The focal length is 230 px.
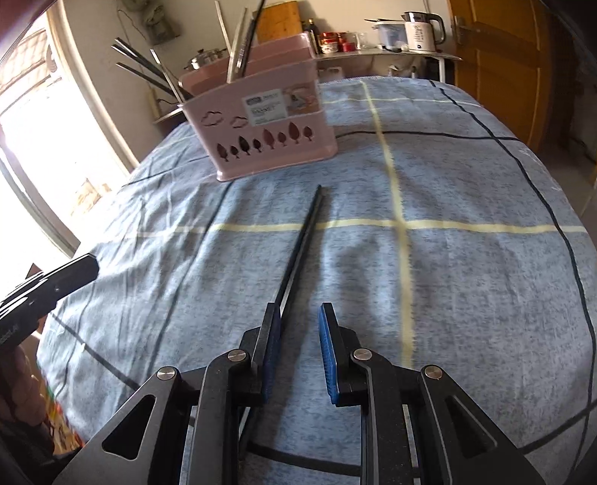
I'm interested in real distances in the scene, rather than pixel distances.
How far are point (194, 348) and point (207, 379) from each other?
0.292ft

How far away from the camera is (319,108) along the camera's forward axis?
7.95 inches

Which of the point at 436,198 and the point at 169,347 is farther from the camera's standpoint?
the point at 436,198

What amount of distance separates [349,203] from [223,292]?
0.119 metres

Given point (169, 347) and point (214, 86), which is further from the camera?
point (214, 86)

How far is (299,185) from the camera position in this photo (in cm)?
21.5

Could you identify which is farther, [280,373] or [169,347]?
[169,347]

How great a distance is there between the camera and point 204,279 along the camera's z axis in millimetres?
173

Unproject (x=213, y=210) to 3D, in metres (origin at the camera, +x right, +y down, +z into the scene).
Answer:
(-0.088, -0.034, 0.228)

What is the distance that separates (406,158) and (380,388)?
21.0 cm

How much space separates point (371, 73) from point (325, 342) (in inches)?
66.27

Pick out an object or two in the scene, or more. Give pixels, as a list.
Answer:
- bright window [42,130]

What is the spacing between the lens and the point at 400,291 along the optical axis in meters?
0.126

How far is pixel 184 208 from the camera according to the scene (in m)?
0.246

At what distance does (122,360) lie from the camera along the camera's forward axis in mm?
138

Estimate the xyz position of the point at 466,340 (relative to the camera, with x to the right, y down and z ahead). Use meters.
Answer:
(0.093, 0.053, 0.095)

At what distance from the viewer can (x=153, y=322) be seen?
157 millimetres

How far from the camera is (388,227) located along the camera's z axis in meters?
0.157
